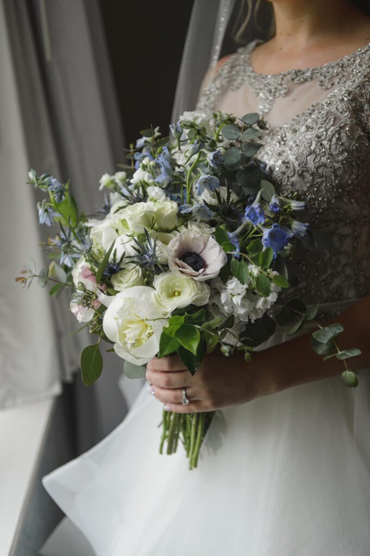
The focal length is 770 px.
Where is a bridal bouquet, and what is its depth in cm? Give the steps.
Position in the image: (181, 257)
Edges: (189, 112), (189, 462)
Size in the image = 462 − 112 = 350 px
Physical size ≈ 45.0 cm
Depth = focal length × physical size ÷ size in the image = 770 × 45.0 ÷ 350 = 99.0 cm
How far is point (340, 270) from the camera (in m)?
1.15
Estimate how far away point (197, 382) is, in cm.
105.2
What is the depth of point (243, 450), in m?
1.12
